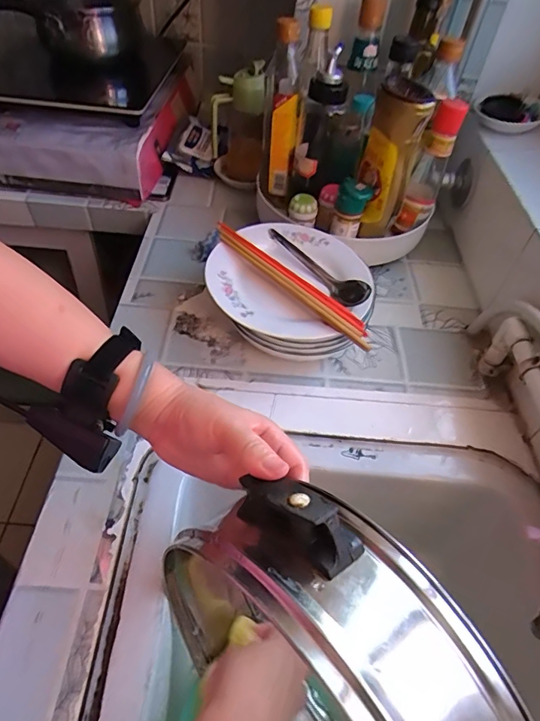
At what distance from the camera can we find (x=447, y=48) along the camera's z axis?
56.5 cm

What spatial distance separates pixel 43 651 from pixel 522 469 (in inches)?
19.01

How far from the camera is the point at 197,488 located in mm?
460

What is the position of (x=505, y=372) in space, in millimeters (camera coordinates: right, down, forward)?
(289, 14, 564)

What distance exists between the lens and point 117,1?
2.623 ft

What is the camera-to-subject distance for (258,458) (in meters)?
0.289

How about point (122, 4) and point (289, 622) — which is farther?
point (122, 4)

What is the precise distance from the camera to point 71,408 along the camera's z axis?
1.163ft

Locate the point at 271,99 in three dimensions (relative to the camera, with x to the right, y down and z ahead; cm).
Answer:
(0.2, -36.2, 64.0)

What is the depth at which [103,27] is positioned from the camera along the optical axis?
30.31 inches

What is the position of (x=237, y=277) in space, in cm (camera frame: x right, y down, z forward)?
(-3.9, -9.9, 54.9)

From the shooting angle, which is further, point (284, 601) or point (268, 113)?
point (268, 113)

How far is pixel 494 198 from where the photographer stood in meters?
0.639

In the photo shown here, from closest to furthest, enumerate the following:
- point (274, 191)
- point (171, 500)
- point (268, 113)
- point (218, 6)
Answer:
point (171, 500), point (268, 113), point (274, 191), point (218, 6)

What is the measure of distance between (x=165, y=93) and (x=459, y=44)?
1.783 ft

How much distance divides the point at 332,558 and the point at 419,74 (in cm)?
64.2

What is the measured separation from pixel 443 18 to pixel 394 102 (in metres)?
0.192

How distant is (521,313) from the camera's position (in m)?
0.508

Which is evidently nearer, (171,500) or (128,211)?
(171,500)

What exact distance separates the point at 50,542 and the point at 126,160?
21.54 inches

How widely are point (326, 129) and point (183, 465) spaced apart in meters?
0.542

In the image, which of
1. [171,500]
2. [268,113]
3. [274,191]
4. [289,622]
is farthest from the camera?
[274,191]

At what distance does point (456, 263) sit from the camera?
721mm
